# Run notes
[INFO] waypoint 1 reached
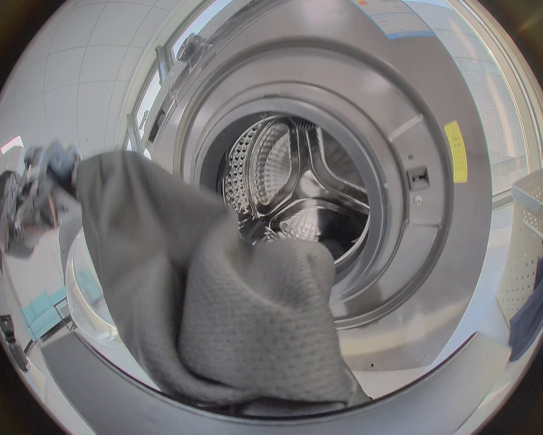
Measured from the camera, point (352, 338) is 20.1 cm away.
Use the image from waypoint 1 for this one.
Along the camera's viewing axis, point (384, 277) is 14.9 cm out.
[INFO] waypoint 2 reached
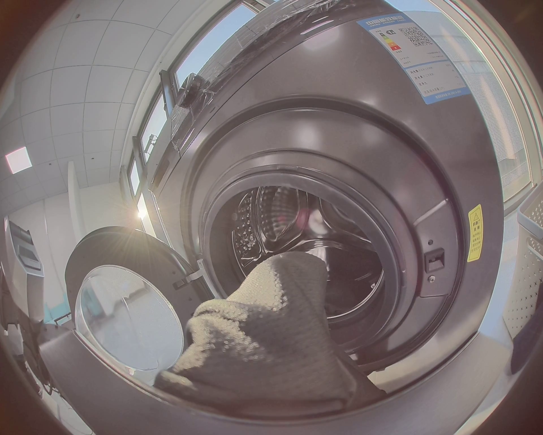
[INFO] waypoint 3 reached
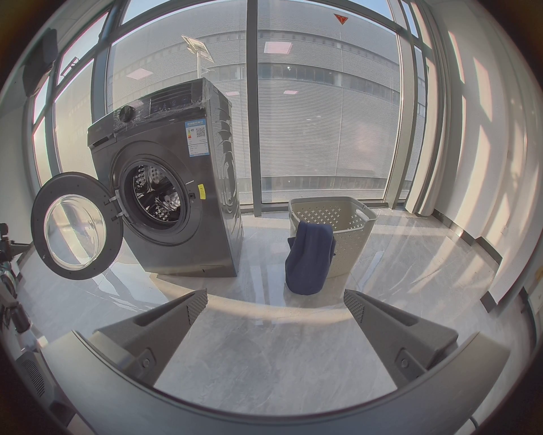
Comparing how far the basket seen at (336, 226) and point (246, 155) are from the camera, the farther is point (246, 155).
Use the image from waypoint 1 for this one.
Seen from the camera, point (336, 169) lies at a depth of 39.1 cm.
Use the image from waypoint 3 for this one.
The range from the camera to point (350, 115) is 104.0 cm.
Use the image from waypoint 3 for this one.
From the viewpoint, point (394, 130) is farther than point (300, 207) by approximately 35.8 cm.
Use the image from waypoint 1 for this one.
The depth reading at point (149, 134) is 27.4 cm.
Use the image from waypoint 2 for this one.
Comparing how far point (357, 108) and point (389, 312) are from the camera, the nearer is point (357, 108).
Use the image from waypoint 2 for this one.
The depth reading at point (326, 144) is 12.4 cm.
